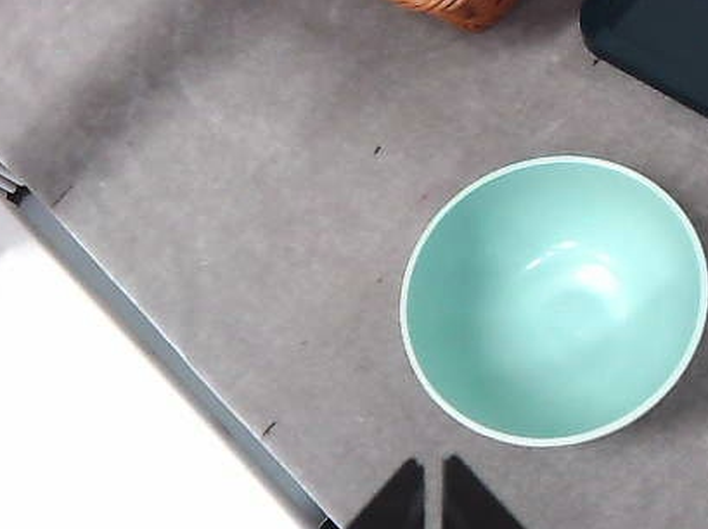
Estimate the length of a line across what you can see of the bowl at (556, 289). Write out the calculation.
Physical span ≈ 11.7 cm
Edges: (402, 300), (707, 300)
Apparent span = 707 − 402 = 305 px
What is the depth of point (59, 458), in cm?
42.0
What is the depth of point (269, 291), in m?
0.413
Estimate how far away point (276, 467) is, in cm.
38.0
